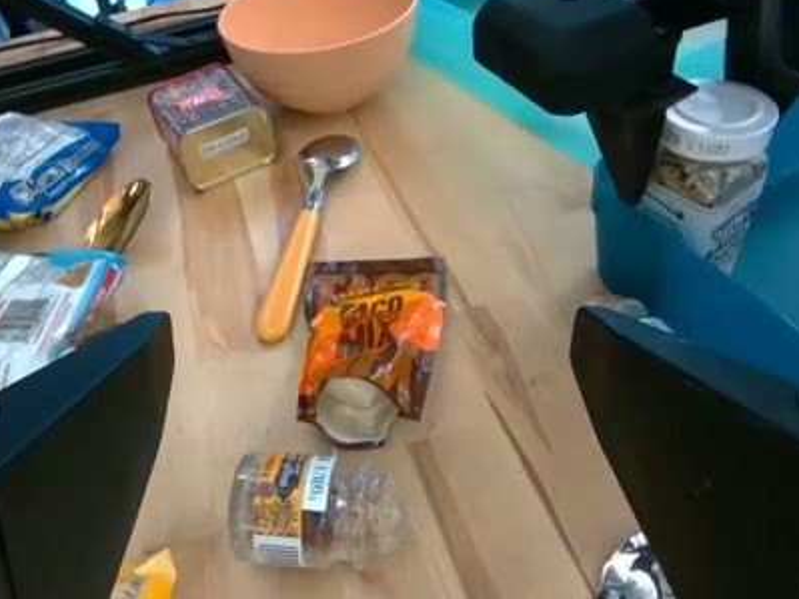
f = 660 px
Assuming the small jar at (315,509) and the spoon at (327,157) were identical in real size, which would cover more pixels, the spoon at (327,157) or the small jar at (315,509)?
(a) the spoon (b) the small jar
-> b
Were the two exactly the same model, which would appear bigger in this gripper's view, the small jar at (315,509) or the spoon at (327,157)?
(a) the spoon (b) the small jar
-> b
